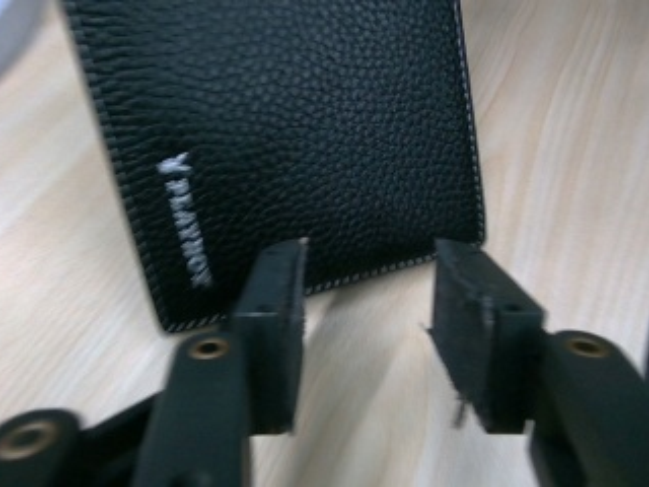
Depth to pixel 274,55, please. Give it in inches. No need to be exact.
Answer:
Pixel 274,55 sits about 5 inches away.
Is pixel 455,234 further away from the camera than pixel 151,21? Write 1 for yes and 0 for no.
Answer:
1
Pixel 343,419 or pixel 74,260: which one is nearer the camera?
Answer:
Pixel 343,419 is closest.
In this picture, how far from the camera is pixel 108,21? Give it in inches. No need to be exact.
Answer:
4 inches.
Has pixel 400,122 got more than 3 inches of space between it and the camera? Write 1 for yes and 0 for no.
Answer:
1
